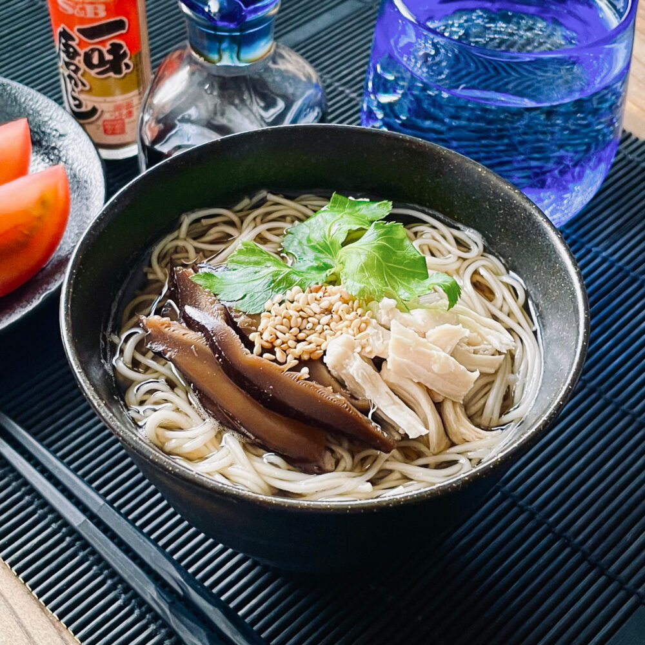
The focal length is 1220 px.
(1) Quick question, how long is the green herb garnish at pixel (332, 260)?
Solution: 8.5 cm
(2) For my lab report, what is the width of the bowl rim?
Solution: 14.2 cm
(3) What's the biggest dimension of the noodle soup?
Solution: 13.7 cm
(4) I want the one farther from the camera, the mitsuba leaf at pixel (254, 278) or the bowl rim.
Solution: the mitsuba leaf
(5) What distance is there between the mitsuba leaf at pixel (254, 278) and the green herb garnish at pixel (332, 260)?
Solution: 2.6 cm
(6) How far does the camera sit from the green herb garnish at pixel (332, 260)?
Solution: 40.4 cm
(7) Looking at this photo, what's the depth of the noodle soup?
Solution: 37.7 cm
